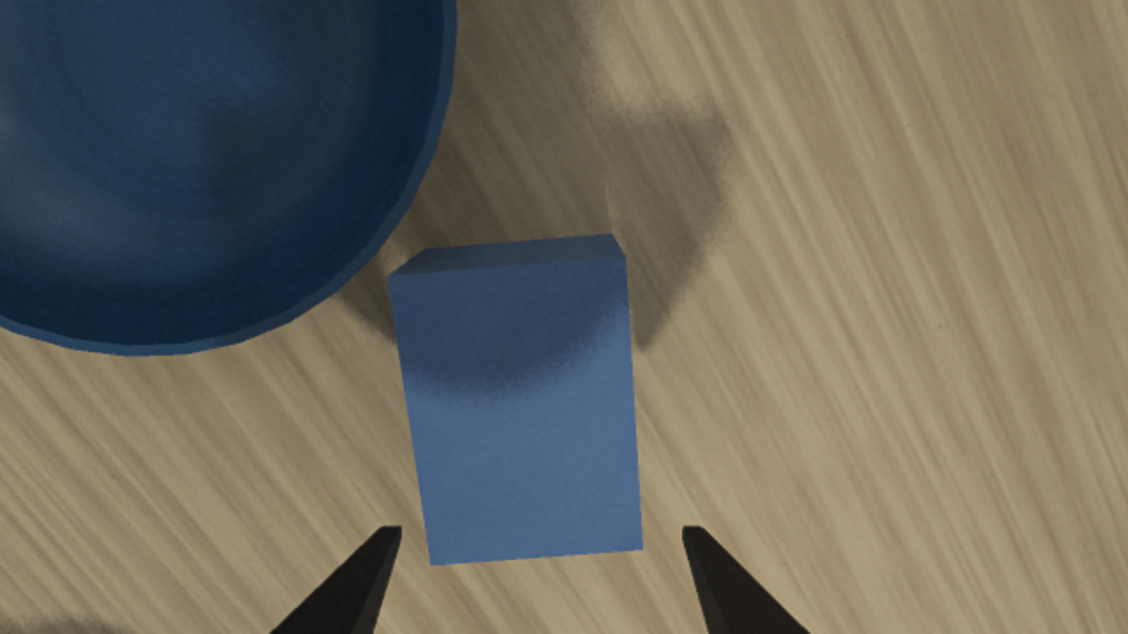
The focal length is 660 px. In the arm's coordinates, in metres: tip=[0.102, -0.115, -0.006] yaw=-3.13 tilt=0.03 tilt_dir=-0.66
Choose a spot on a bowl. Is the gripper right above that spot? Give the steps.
Bowl: at (205, 161)
Spot straight below the gripper: (544, 495)
Gap right in the picture: about -0.102 m
Gap up in the picture: about 0.085 m
Picture right, in the arm's axes = (cos(yaw), sin(yaw)) = (cos(-3.13), sin(-3.13)) = (-1.000, -0.012)
Picture up, in the arm's axes = (-sin(yaw), cos(yaw)) = (0.012, -1.000)
Move = gap right * picture right + gap up * picture up = -0.102 * (-1.000, -0.012) + 0.085 * (0.012, -1.000) = (0.103, -0.084) m
Target = tip + move = (0.102, -0.115) + (0.103, -0.084) = (0.205, -0.199) m
Distance to move = sqrt(0.103^2 + (-0.084)^2) = 0.133 m
Lined up (within 0.02 m)? 0.133 >= 0.02, so no
